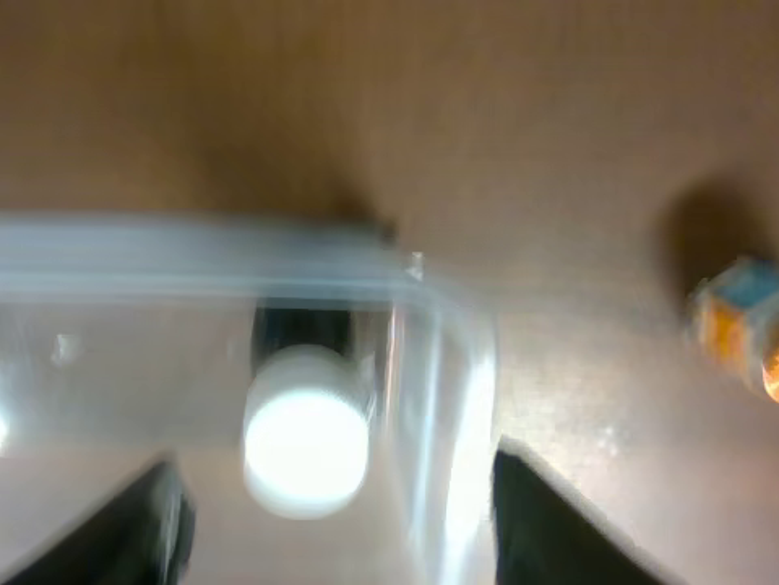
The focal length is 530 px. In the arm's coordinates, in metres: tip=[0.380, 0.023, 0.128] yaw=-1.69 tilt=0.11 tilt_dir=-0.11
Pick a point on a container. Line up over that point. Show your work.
Container: at (31, 350)
Going straight down, the gripper lands at: (316, 404)
Error right in the image ≈ -0.134 m
Error up in the image ≈ -0.041 m (measured in the arm's xy plane; from this camera angle, the point appears above the landing spot)
Image right, in the arm's axes = (cos(yaw), sin(yaw)) = (cos(-1.69), sin(-1.69)) = (-0.119, -0.993)
Image up, in the arm's axes = (-sin(yaw), cos(yaw)) = (0.993, -0.119)
Move = error right · image right + error up · image up = -0.134 · (-0.119, -0.993) + (-0.041) · (0.993, -0.119) = (-0.025, 0.138) m
Target = tip + move = (0.380, 0.023) + (-0.025, 0.138) = (0.355, 0.161) m
Distance to move = √((-0.025)² + 0.138²) = 0.140 m
Already lined up (within 0.02 m)? 0.140 ≥ 0.02, so no
